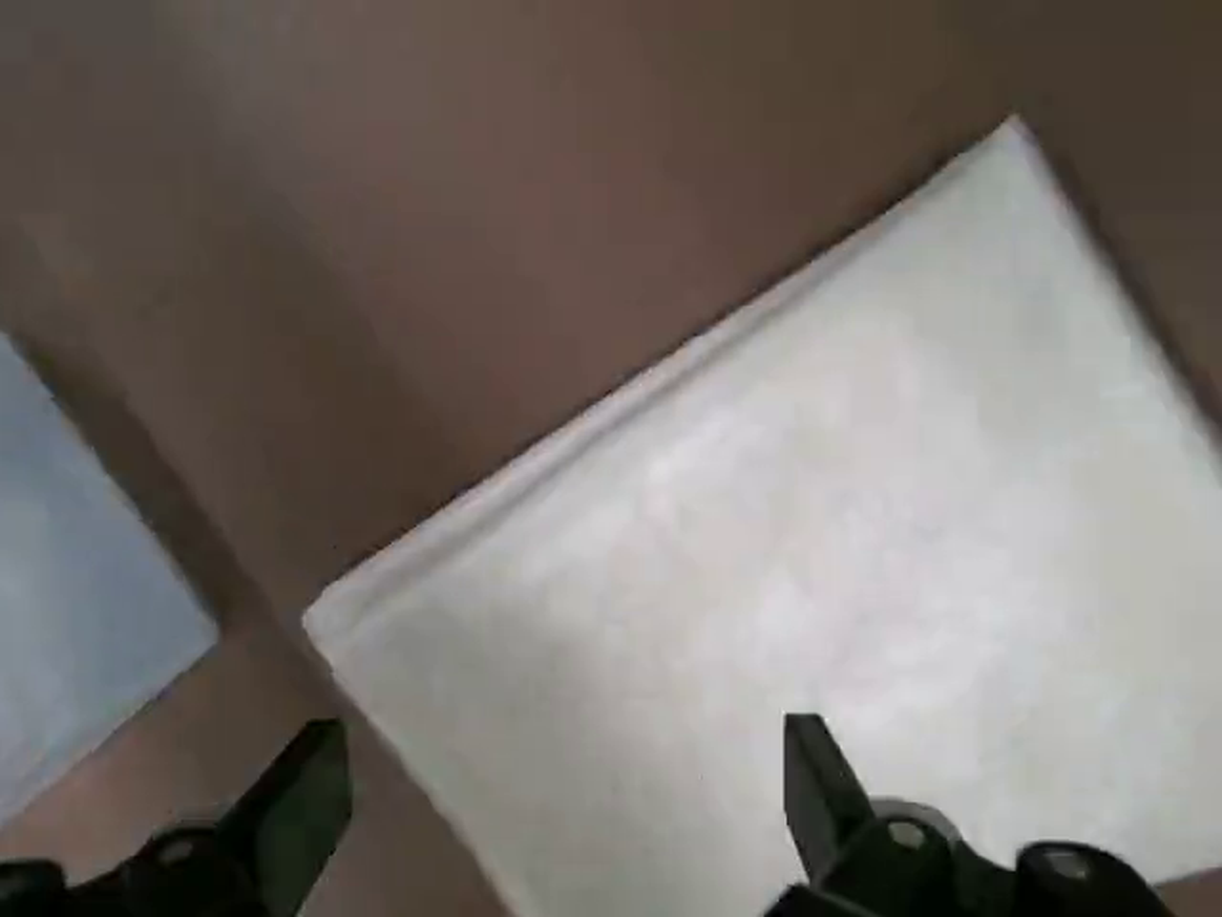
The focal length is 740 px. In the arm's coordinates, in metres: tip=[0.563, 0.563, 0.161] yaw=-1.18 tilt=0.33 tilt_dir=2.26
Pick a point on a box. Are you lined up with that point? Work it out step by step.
Box: pixel (75, 595)
Going straight down, the gripper lands at: (710, 522)
Error right in the image ~ -0.349 m
Error up in the image ~ -0.069 m
Image right, in the arm's axes = (cos(yaw), sin(yaw)) = (cos(-1.18), sin(-1.18)) = (0.381, -0.925)
Image up, in the arm's axes = (-sin(yaw), cos(yaw)) = (0.925, 0.381)
Move = error right * image right + error up * image up = -0.349 * (0.381, -0.925) + (-0.069) * (0.925, 0.381) = (-0.197, 0.297) m
Target = tip + move = (0.563, 0.563) + (-0.197, 0.297) = (0.366, 0.860) m
Length of the move = sqrt((-0.197)**2 + 0.297**2) = 0.356 m
Lined up (within 0.02 m)? 0.356 >= 0.02, so no
